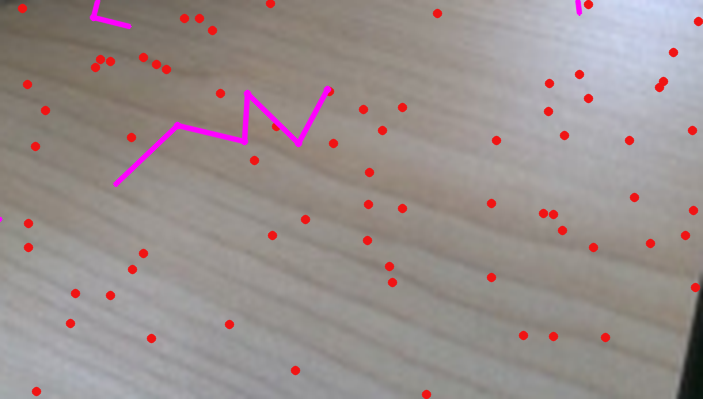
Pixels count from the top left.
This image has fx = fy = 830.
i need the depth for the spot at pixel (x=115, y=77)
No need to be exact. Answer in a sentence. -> It's 0.20 meters away.
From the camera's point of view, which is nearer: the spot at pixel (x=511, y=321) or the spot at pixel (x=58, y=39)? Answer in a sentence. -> The spot at pixel (x=511, y=321) is in front.
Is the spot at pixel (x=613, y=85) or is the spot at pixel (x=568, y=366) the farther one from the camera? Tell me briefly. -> The spot at pixel (x=613, y=85), I'd say.
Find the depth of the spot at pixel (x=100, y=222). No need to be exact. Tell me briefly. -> Around 0.18 meters.
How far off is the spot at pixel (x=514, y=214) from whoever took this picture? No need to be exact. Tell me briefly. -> 0.19 meters, roughly.
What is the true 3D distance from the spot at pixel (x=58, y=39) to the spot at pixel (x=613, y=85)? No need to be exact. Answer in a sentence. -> My estimate is 0.14 meters.
